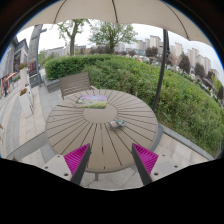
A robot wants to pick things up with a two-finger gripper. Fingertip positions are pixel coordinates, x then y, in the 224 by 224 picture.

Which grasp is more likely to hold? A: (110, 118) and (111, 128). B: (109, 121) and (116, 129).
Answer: B

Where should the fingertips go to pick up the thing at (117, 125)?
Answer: [[112, 120], [118, 129]]

